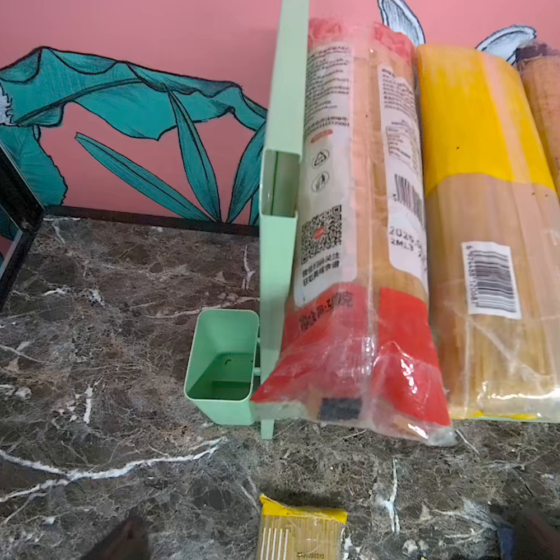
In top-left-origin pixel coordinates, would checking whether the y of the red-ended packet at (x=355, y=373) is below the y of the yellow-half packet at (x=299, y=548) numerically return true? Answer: yes
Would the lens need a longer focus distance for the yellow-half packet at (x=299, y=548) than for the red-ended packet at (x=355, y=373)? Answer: yes
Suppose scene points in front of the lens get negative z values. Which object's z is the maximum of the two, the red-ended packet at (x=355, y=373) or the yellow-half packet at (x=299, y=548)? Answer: the red-ended packet
